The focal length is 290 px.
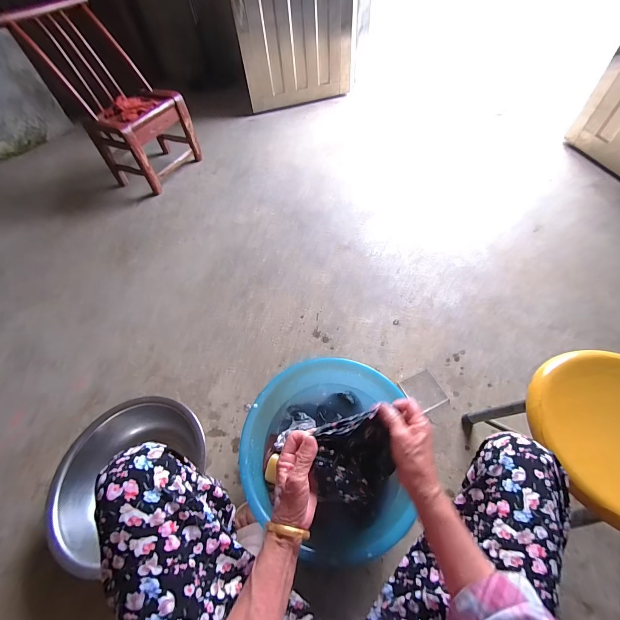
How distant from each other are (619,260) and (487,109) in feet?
4.064

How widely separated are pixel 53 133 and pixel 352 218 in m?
1.862

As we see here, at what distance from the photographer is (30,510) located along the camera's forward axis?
73.1 cm

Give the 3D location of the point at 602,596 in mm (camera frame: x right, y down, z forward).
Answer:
(572, 559, 570)

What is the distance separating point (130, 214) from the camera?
4.299ft

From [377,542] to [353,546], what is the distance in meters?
0.044

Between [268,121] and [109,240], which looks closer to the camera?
[109,240]

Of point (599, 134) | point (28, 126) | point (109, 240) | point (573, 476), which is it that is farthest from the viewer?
point (28, 126)

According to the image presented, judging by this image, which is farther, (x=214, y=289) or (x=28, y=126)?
(x=28, y=126)

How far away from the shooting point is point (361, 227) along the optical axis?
1200 millimetres

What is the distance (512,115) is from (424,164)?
71.0 cm

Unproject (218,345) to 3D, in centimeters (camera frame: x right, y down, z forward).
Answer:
(-29.5, 11.5, 93.5)

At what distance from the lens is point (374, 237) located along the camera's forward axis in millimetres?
1152

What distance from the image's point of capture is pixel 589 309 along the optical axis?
0.937 metres

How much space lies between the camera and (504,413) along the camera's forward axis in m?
0.620

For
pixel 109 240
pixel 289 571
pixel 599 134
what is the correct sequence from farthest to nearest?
pixel 599 134, pixel 109 240, pixel 289 571

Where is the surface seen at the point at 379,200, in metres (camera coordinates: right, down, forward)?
(0.313, -0.496, 1.308)

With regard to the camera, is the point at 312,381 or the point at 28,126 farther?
the point at 28,126

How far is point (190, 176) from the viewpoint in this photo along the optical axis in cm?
145.7

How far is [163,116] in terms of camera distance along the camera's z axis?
1.300 metres

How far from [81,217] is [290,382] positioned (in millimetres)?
1279

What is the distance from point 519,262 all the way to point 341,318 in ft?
2.268

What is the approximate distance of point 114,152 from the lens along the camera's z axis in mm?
1335
